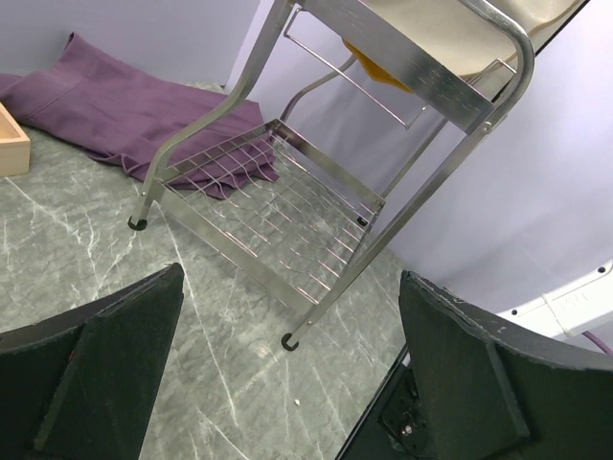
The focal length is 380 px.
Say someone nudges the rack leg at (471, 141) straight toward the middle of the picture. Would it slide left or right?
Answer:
left
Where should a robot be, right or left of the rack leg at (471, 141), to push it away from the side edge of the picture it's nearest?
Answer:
right
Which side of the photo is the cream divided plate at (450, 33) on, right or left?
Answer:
right
